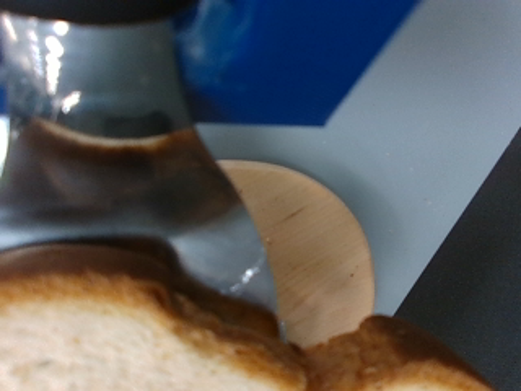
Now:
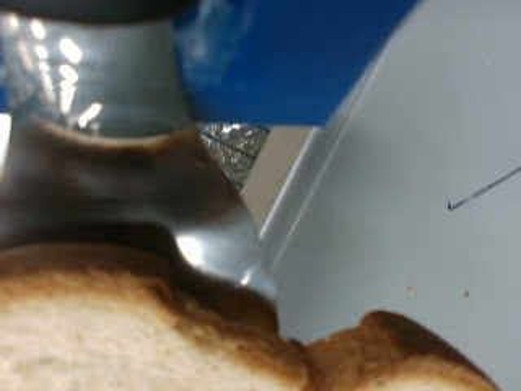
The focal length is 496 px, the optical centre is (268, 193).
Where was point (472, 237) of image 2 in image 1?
out of view
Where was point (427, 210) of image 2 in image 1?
out of view
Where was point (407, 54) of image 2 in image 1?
out of view
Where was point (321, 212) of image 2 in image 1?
out of view
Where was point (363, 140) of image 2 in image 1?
out of view
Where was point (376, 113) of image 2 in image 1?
out of view
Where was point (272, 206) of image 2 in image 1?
out of view
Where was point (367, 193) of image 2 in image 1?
out of view
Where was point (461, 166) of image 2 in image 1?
out of view
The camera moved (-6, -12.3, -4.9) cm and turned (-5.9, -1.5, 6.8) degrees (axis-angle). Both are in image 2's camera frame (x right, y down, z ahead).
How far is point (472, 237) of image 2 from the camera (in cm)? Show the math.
Same point in image 1: out of view, so can't triangulate
Estimated depth ≈ 21.4 cm
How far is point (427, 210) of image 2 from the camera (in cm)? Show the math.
Same point in image 1: out of view, so can't triangulate
Estimated depth ≈ 20.3 cm
